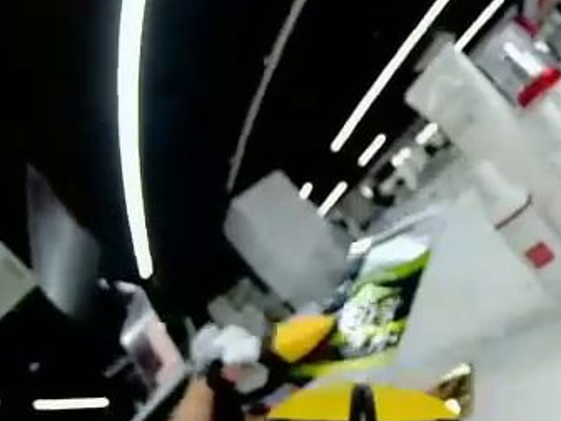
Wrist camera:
Check whether the distance from the camera to point (167, 27) exceeds 3 metres.
No
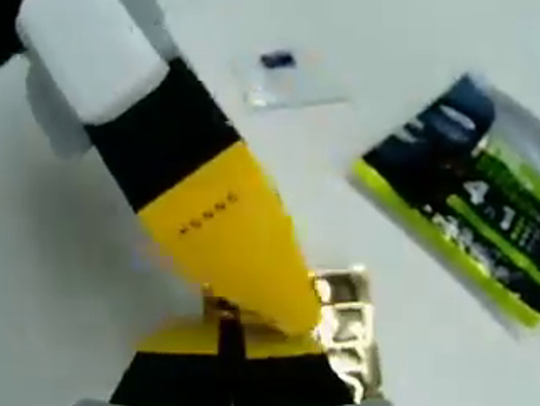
Check whether the distance from the camera to point (293, 213) exceeds 0.3 metres.
No
